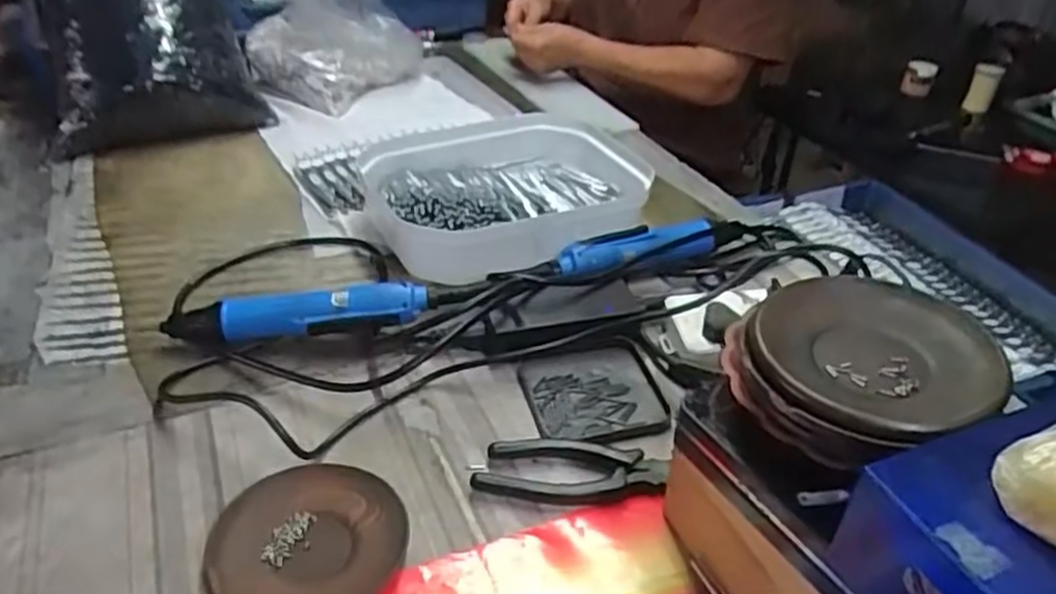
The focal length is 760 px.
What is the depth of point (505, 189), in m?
0.75
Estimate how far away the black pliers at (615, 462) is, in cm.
52.3
